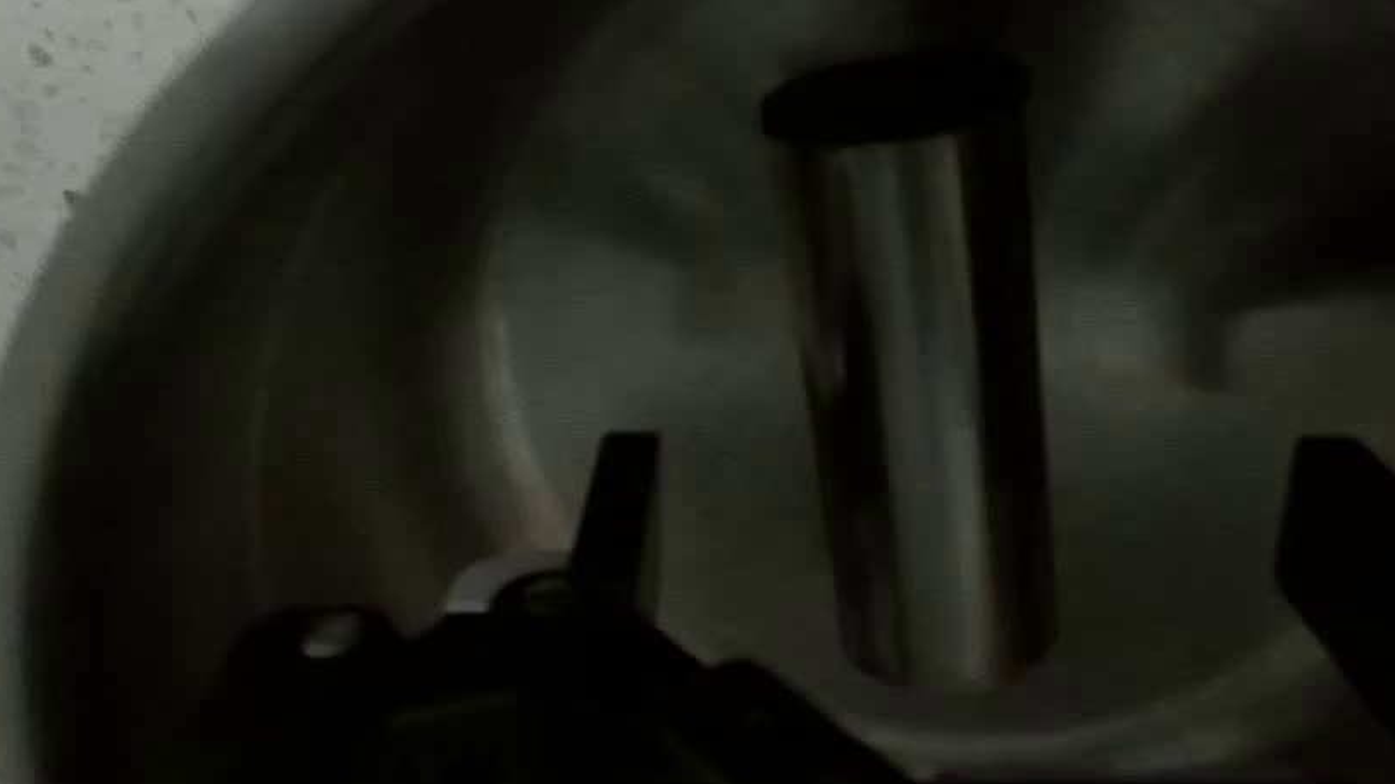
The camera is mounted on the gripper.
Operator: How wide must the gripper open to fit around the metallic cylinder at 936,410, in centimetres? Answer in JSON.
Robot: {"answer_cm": 3}
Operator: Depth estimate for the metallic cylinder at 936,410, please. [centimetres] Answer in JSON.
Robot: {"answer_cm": 16}
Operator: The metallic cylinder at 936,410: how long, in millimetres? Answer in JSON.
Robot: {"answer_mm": 85}
